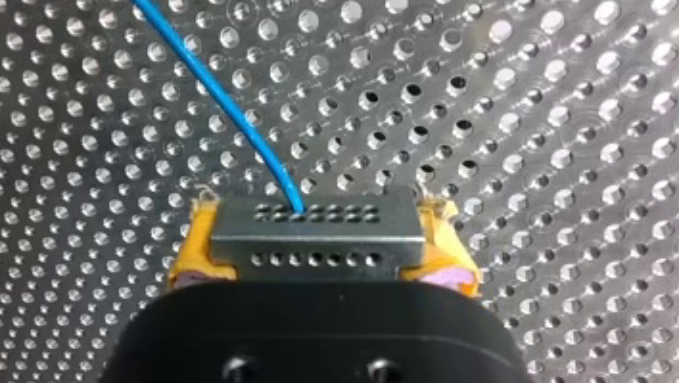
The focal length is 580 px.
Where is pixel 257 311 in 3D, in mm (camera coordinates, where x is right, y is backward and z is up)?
(-12, -83, -17)

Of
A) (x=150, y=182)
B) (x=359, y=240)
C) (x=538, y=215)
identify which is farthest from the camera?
(x=150, y=182)

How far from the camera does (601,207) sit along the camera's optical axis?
26.9cm

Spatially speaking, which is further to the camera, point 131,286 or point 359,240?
point 131,286

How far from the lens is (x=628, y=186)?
26.0cm

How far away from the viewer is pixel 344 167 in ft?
0.94

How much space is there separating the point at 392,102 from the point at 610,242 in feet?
0.40

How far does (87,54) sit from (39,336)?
217mm

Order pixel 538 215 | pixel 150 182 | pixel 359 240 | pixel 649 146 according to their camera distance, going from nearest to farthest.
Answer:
pixel 359 240
pixel 649 146
pixel 538 215
pixel 150 182

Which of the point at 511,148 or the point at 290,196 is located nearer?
the point at 290,196

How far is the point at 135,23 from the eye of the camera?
281 mm

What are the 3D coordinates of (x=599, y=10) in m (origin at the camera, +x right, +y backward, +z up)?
(0.101, -0.231, 0.071)

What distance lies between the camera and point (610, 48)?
236mm

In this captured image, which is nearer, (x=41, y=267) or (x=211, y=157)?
(x=211, y=157)

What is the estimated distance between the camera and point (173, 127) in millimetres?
301

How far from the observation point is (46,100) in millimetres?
312

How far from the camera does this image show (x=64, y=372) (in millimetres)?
407

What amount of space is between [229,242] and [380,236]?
3.0cm

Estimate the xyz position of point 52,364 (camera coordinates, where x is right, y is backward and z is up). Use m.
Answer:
(-0.205, -0.407, -0.124)

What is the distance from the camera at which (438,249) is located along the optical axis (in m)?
0.12

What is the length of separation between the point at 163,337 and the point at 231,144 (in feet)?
0.74

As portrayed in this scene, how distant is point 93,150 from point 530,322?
0.25m
